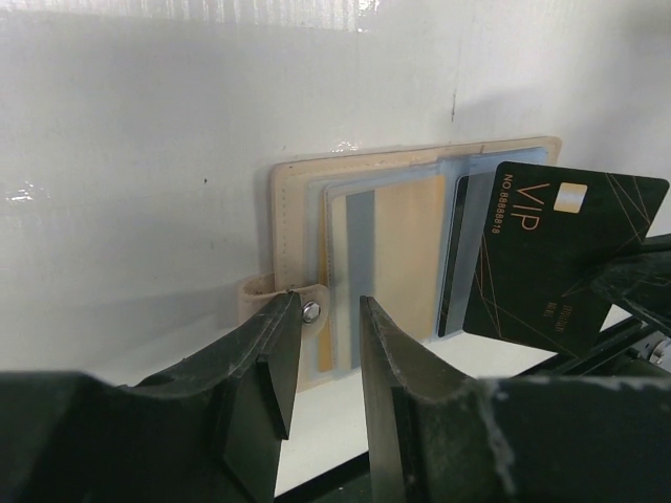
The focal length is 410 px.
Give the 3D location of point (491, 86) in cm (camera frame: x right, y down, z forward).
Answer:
(6.5, -7.3, 17.5)

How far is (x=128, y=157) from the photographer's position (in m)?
0.12

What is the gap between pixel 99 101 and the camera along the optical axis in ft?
0.36

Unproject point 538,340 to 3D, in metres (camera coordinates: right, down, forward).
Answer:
(0.090, 0.039, 0.186)

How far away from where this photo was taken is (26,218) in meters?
0.11

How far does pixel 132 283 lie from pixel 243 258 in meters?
0.04

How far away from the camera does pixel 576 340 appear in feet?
0.58

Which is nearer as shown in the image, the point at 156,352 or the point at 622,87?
the point at 156,352

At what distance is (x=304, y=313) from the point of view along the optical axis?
16.3 centimetres

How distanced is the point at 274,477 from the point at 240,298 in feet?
0.22

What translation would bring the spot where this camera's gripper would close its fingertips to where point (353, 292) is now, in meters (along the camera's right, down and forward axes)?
(0.011, 0.000, 0.031)

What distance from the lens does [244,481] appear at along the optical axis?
0.07 meters

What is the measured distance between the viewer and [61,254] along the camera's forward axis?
11.8cm

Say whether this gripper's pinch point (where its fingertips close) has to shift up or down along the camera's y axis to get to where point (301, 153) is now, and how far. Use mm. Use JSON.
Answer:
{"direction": "up", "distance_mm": 52}

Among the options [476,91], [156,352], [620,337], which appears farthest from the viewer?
[620,337]

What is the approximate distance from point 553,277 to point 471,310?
0.136 ft

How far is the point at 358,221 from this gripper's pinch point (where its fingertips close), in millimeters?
36

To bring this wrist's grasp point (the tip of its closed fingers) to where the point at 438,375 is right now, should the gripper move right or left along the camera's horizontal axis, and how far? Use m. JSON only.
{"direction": "right", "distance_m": 0.023}

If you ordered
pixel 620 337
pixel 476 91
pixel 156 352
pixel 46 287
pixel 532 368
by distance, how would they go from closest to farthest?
pixel 46 287 → pixel 156 352 → pixel 476 91 → pixel 532 368 → pixel 620 337

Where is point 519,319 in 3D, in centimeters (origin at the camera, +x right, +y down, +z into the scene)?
(8.3, 2.9, 18.8)

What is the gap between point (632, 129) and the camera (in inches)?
9.61

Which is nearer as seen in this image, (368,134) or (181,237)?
(181,237)

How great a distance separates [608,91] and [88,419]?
0.877 ft

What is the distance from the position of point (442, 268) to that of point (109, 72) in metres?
0.16

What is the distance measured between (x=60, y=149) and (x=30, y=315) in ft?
0.17

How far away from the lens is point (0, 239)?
110mm

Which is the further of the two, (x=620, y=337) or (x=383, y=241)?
(x=620, y=337)
